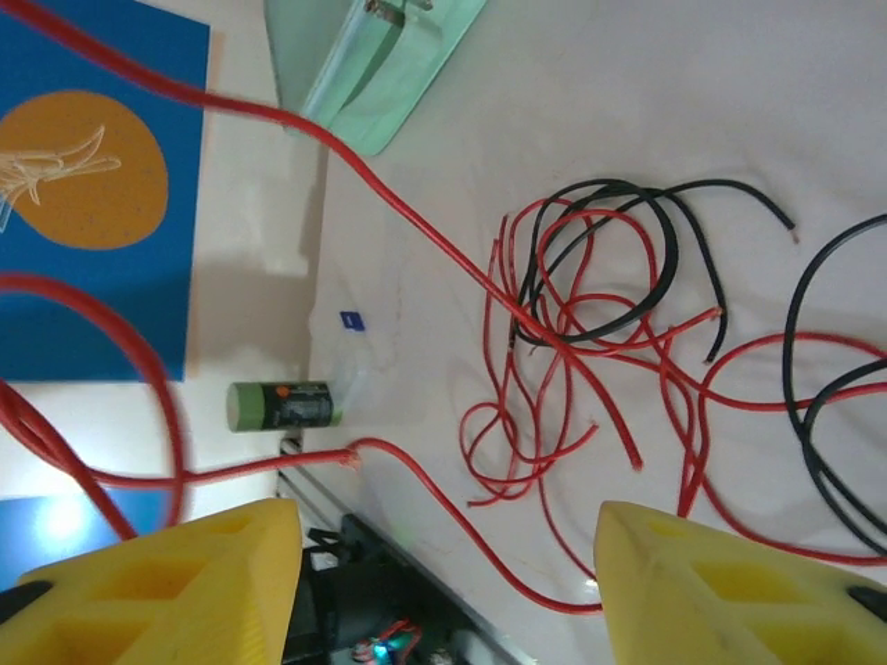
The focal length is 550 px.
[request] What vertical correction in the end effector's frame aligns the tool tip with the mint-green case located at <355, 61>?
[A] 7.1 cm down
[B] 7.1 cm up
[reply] [B] 7.1 cm up
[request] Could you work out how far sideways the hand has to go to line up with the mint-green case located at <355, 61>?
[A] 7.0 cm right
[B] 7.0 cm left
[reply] [B] 7.0 cm left
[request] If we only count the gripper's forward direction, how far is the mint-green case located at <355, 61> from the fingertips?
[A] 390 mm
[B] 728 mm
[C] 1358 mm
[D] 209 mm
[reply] [A] 390 mm
